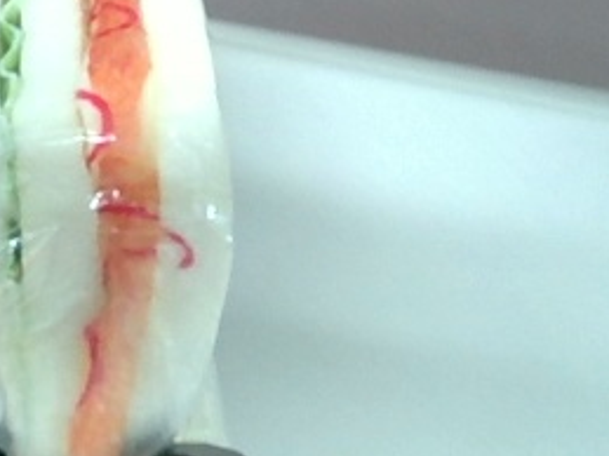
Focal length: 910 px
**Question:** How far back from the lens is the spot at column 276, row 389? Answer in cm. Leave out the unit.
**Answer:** 38.8

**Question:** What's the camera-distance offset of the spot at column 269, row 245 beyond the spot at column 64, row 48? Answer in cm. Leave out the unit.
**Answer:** 22.5

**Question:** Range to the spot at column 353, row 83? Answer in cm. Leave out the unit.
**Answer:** 36.3

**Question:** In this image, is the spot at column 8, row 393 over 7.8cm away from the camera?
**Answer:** yes

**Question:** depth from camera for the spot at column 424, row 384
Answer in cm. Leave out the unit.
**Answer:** 39.7

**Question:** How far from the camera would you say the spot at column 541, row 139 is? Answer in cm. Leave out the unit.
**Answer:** 38.1

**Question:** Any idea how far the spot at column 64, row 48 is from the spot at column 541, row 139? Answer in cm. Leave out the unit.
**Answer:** 26.8

